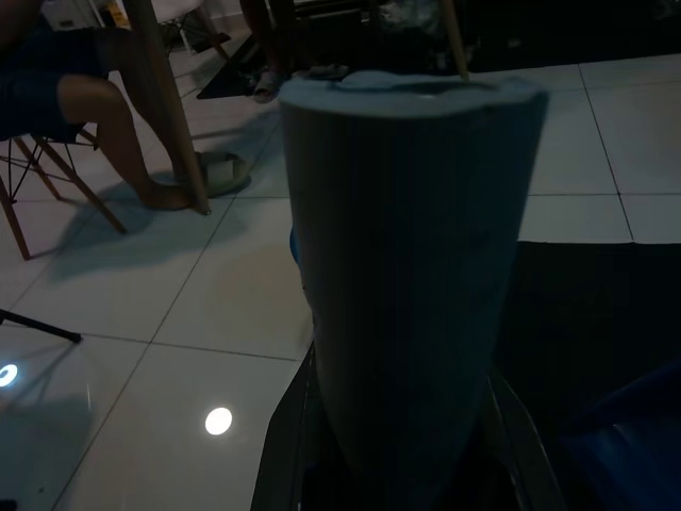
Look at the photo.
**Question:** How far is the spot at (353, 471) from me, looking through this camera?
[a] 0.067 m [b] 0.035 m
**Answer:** a

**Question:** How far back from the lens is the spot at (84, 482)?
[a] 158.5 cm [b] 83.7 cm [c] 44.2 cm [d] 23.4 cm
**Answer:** b

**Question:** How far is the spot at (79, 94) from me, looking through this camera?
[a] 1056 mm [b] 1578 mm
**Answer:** a

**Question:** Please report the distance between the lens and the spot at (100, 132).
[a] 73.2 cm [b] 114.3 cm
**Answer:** b

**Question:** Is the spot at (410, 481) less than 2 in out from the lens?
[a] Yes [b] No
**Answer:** b

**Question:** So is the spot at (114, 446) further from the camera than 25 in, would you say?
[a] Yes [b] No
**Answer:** a

